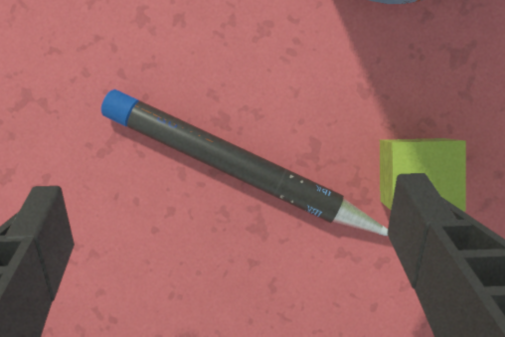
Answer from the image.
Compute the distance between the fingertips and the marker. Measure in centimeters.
5.5 centimeters.
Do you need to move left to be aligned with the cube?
No.
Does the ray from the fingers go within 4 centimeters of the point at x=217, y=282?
No.
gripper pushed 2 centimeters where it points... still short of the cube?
Yes.
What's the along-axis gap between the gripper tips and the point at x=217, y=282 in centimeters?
4.2 centimeters.
